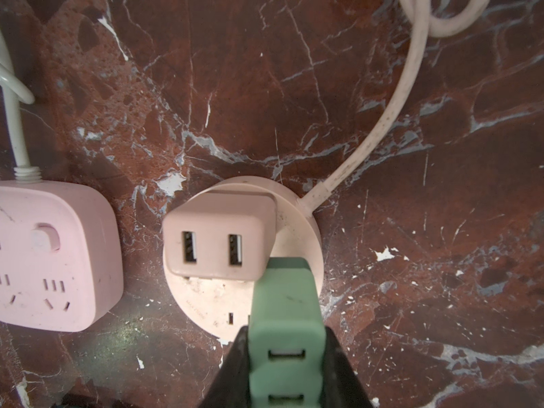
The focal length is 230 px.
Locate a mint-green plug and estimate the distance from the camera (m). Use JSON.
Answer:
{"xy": [284, 310], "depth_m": 0.079}

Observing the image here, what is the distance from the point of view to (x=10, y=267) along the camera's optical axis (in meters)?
0.165

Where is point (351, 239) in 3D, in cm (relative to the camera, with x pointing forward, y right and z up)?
(15.8, 5.6, -2.3)

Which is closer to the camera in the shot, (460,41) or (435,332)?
(460,41)

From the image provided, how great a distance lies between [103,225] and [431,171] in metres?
0.221

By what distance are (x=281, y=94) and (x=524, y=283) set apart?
202 millimetres

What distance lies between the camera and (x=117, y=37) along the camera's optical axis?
0.151m

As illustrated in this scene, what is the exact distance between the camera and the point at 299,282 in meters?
0.094

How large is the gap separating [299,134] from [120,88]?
0.122 meters

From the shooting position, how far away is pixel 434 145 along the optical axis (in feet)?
0.450

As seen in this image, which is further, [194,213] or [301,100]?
[301,100]

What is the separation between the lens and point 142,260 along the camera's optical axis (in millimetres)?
185

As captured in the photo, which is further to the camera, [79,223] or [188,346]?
[188,346]

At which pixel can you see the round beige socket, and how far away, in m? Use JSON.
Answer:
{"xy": [213, 304], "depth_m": 0.150}

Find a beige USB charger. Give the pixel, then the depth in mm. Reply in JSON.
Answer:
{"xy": [216, 240], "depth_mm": 88}

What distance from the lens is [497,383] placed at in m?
0.165

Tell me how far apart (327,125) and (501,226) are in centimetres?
12.8

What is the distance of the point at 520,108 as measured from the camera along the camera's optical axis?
12.6 centimetres

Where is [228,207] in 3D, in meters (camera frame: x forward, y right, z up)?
(0.095, -0.018, -0.001)

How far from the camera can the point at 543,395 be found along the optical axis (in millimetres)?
162
